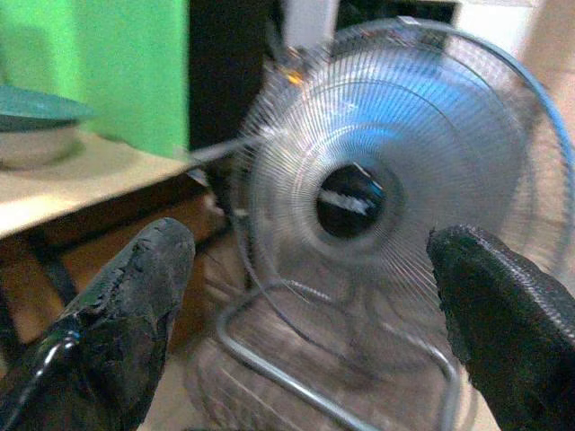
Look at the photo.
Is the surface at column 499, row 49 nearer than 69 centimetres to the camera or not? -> Yep
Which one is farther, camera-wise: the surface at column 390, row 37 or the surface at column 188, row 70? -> The surface at column 188, row 70
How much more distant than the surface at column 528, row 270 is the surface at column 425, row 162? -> Roughly 30.7 centimetres
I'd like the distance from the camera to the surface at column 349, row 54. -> Roughly 42.2 centimetres
